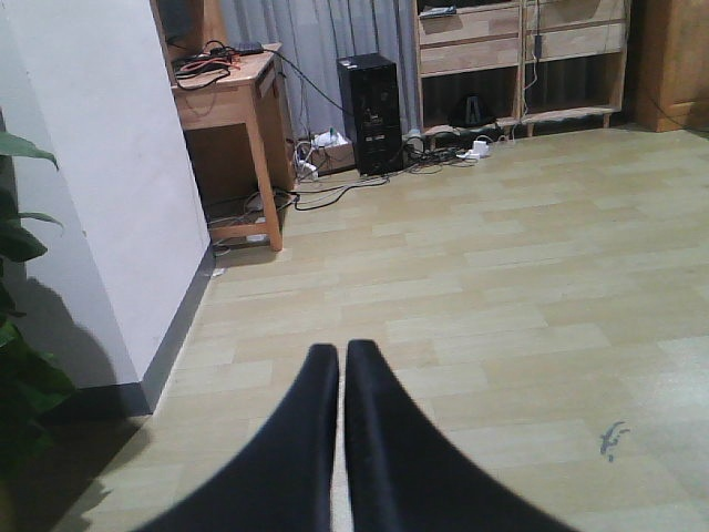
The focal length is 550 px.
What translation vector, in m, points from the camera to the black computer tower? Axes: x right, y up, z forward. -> 0.171, 0.705, 2.941
